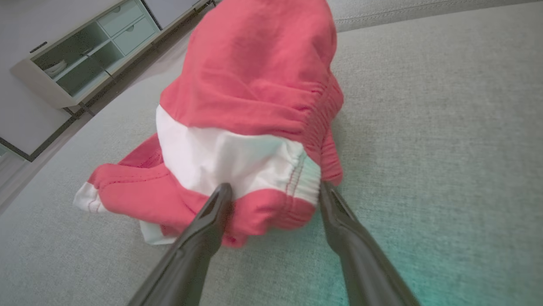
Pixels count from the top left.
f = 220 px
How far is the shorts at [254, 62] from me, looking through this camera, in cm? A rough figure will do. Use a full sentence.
In this image, the depth of the shorts at [254, 62] is roughly 11 centimeters.
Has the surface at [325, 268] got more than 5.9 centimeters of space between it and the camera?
Yes.
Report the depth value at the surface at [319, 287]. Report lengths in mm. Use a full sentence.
The estimated depth of the surface at [319, 287] from the camera is 95 millimeters.
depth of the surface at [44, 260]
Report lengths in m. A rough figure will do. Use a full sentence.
Measured from the camera, the surface at [44, 260] is 0.19 meters away.
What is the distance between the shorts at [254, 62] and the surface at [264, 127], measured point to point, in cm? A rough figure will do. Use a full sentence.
The segment joining the shorts at [254, 62] and the surface at [264, 127] has a length of 4 centimeters.
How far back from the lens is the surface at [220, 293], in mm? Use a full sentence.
The surface at [220, 293] lies at roughly 111 millimeters from the camera.
